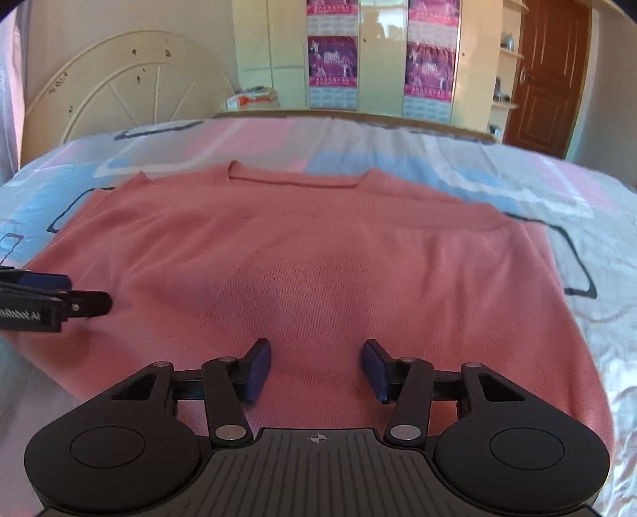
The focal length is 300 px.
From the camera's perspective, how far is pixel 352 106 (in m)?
2.145

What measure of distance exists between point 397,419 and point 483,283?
0.170 meters

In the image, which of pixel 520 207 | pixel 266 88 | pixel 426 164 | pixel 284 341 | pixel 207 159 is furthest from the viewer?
pixel 266 88

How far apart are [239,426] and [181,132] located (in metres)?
0.590

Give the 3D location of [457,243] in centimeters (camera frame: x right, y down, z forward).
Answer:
(11.5, -2.6, 22.6)

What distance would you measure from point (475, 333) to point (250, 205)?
0.222m

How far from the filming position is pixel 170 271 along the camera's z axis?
7.80 inches

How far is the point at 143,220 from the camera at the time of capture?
10.10 inches

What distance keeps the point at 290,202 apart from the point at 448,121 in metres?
2.400

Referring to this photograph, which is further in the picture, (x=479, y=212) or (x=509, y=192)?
(x=509, y=192)

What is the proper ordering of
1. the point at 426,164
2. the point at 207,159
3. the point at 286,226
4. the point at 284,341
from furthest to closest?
the point at 207,159, the point at 426,164, the point at 286,226, the point at 284,341

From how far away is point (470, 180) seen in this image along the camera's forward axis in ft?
1.024

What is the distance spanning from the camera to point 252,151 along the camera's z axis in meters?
0.384

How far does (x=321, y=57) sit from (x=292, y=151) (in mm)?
2171

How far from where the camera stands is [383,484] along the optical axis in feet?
0.138

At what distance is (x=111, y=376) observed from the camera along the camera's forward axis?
149 mm

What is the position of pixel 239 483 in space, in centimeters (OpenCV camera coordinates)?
(-1.4, 3.7, 4.1)

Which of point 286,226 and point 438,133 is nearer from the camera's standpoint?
point 286,226

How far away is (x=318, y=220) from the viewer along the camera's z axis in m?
0.242

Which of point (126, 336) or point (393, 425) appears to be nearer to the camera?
point (393, 425)

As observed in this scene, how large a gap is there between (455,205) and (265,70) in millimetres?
2487

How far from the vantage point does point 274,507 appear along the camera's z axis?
1.44 inches

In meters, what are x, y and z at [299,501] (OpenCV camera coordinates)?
(-0.003, 0.038, 0.039)
